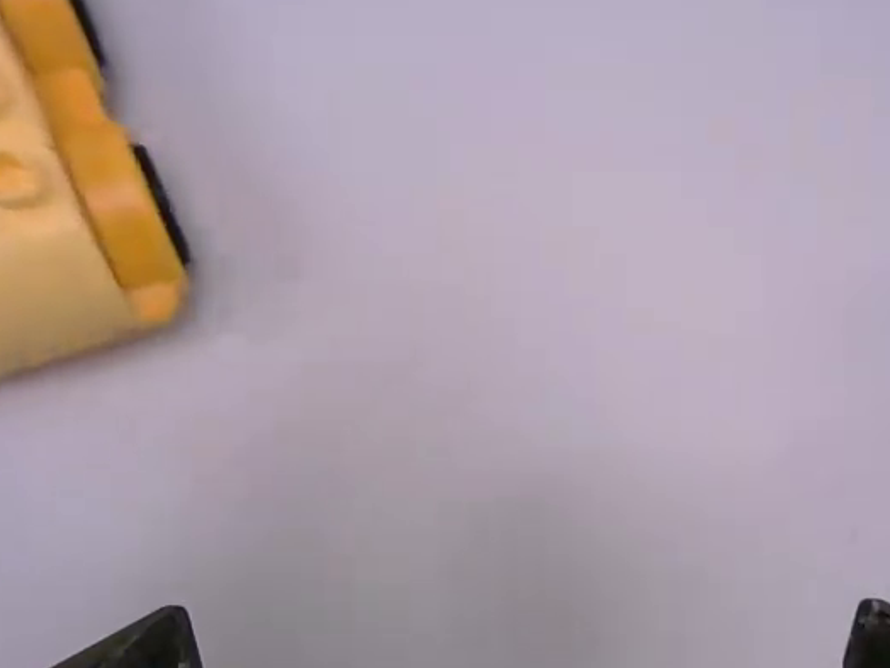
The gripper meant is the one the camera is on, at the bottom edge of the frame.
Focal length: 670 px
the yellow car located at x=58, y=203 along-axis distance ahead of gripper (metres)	0.048
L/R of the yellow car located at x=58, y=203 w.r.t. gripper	left
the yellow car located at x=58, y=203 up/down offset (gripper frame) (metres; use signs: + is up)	0.053
